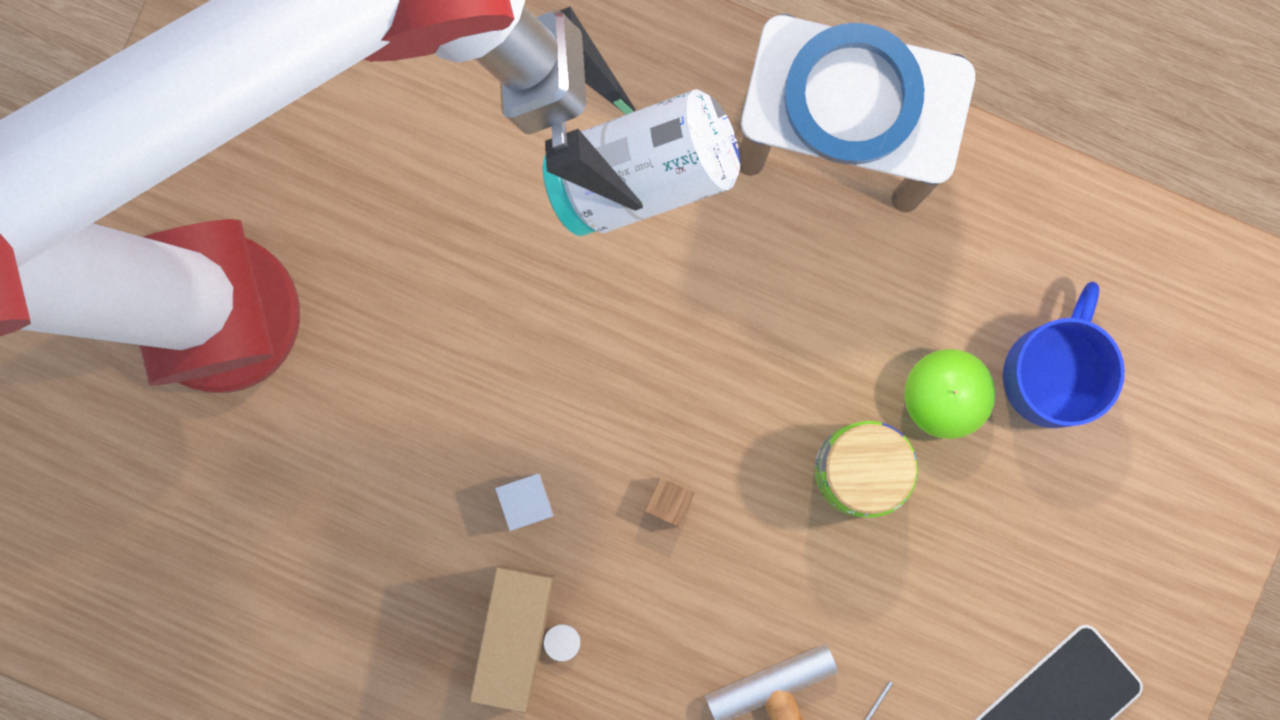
### What distance is there between the spot at pixel (1030,682) and the jar at pixel (866,469)?
about 25 cm

### Is the spot at pixel (29,219) less than 190 cm away from where the picture was taken? Write 1 for yes and 0 for no.
1

### how far away is the jar at pixel (866,469) from the camera in this shot
about 215 cm

